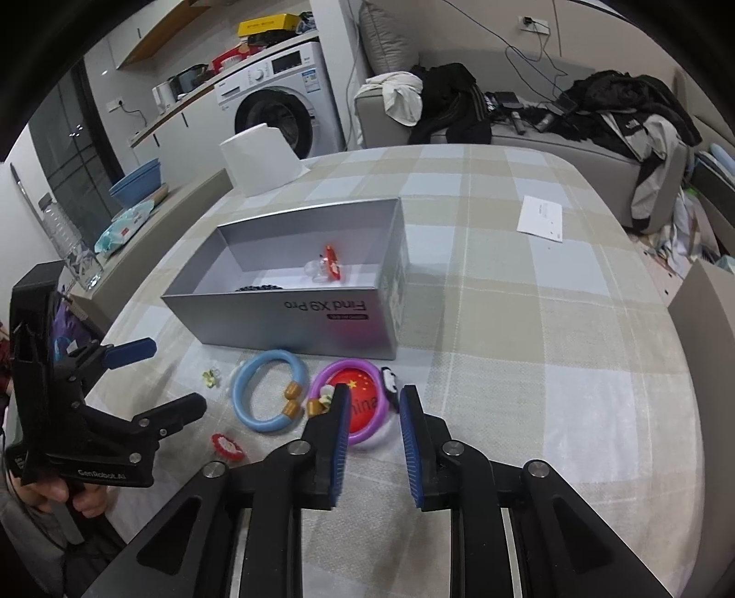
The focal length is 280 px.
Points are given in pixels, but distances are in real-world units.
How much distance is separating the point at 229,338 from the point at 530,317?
9.01 inches

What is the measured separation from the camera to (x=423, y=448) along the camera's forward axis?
0.253 feet

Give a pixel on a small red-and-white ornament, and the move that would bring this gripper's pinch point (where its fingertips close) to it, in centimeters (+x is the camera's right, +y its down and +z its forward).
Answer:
(227,445), offset (-9.3, 4.1, 1.5)

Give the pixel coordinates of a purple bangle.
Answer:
[354, 399]

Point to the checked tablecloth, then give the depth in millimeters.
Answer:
[527,322], 180 millimeters

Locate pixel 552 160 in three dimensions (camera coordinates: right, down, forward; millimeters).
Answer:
(305, -274, 361)

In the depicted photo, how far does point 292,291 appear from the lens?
14.4 centimetres

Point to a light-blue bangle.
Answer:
[268, 388]

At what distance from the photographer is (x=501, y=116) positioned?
0.783m

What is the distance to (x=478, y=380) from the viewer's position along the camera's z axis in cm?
16.1

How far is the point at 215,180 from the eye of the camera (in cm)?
50.9

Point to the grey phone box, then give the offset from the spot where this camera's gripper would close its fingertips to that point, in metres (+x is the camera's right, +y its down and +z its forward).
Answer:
(295, 318), offset (-0.049, -0.037, 0.033)

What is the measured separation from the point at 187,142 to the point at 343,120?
107.1 cm

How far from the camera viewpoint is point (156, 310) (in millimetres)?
282

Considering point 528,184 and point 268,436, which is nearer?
point 268,436

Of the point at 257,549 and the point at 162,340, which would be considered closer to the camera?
the point at 257,549

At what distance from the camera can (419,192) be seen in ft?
1.073

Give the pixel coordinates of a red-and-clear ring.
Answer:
[328,267]

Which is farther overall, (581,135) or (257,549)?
(581,135)

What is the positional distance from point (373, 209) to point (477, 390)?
0.146 metres

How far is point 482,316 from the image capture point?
191 millimetres

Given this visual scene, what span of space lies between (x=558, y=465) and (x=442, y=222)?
24.1 centimetres

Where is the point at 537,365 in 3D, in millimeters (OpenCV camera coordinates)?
(103, 29, 158)
